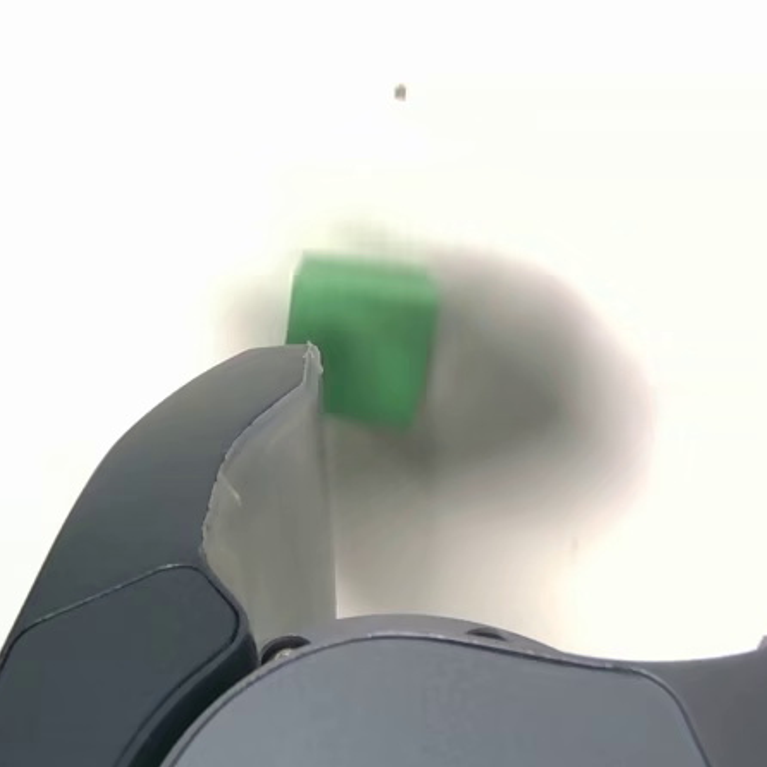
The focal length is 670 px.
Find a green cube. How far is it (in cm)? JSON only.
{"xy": [363, 310], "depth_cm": 18.9}
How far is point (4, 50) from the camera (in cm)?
20.0
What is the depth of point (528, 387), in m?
0.229
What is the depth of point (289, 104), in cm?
20.0
